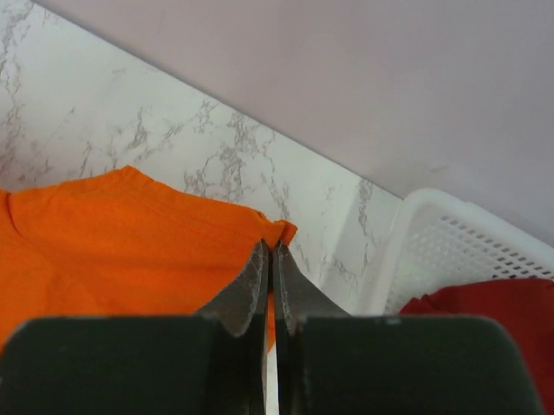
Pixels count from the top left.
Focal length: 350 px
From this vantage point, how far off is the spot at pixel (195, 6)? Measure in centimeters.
30.0
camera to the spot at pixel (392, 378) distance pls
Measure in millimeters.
31
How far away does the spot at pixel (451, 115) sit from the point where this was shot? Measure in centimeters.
28.9
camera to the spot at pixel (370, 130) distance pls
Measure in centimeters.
34.7
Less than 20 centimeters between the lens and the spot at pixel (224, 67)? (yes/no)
No.
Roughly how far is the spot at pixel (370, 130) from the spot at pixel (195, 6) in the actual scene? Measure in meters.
0.196
